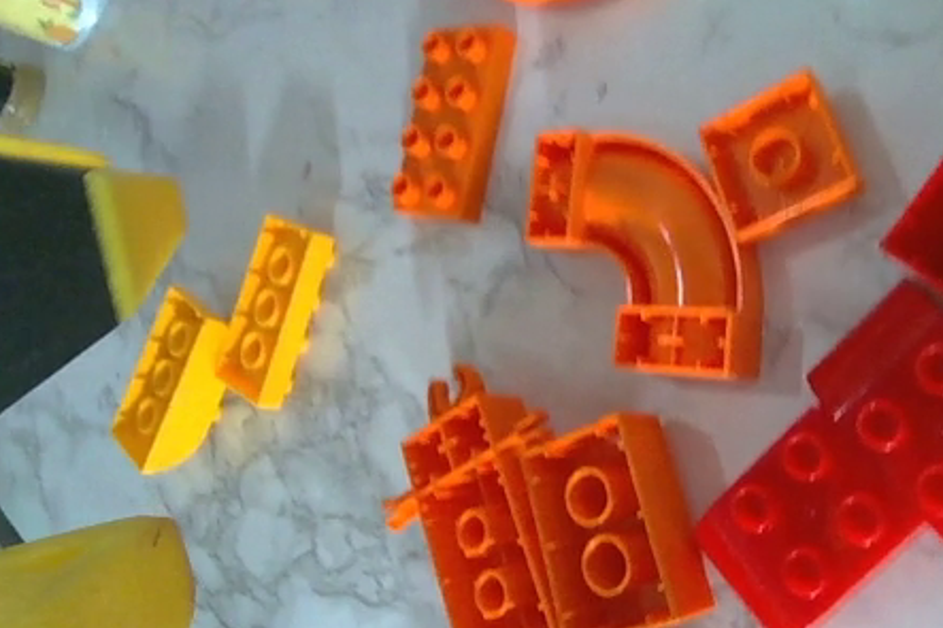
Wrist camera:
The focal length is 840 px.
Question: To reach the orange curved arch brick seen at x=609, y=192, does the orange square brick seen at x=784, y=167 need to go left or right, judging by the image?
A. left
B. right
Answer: A

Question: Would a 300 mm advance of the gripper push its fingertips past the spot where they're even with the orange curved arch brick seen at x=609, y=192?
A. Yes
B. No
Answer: A

